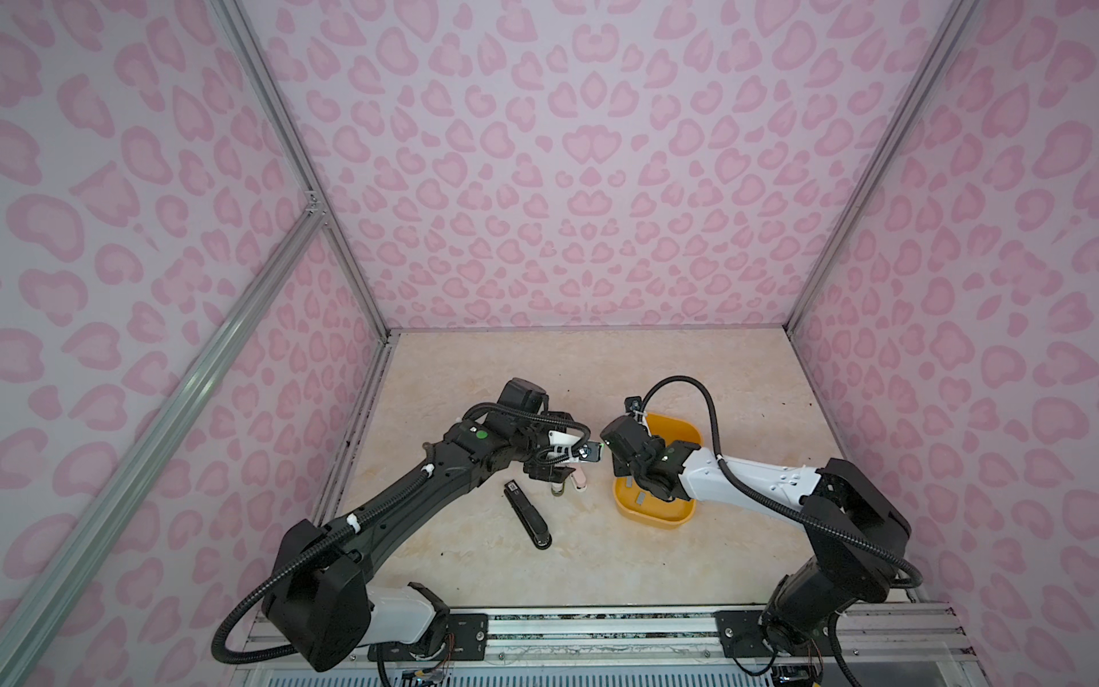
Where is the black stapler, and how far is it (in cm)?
(533, 522), 84.8 cm
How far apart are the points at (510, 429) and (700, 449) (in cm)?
28.0
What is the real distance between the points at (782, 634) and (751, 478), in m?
0.301
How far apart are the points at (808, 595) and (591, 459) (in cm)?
34.0
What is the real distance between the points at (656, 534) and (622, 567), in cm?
9.5
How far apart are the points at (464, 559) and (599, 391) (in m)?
0.495
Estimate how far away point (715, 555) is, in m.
0.844
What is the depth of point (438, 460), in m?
0.535
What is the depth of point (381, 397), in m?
1.094
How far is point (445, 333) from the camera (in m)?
1.239
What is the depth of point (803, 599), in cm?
58.6
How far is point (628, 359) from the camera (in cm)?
116.9
